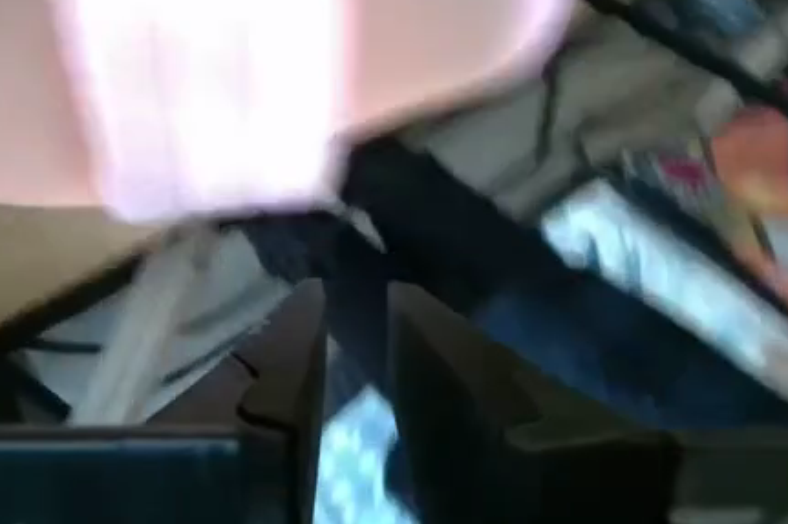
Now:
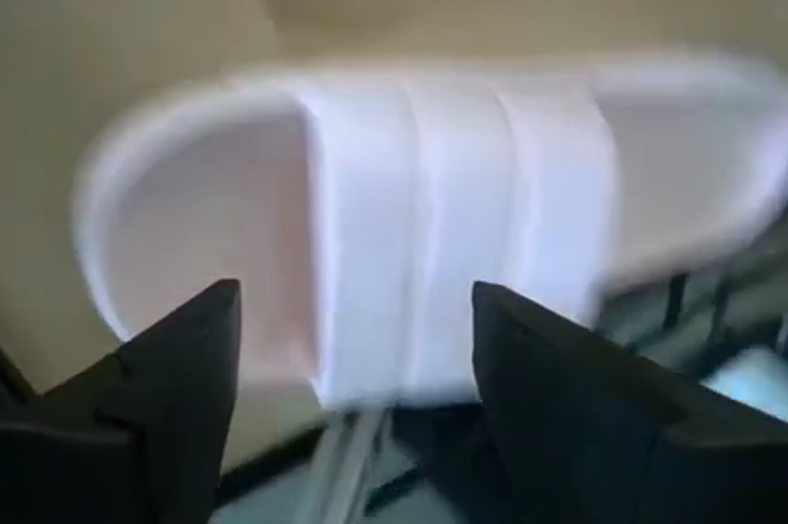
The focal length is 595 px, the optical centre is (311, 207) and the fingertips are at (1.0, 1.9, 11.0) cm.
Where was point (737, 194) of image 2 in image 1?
[505, 37]
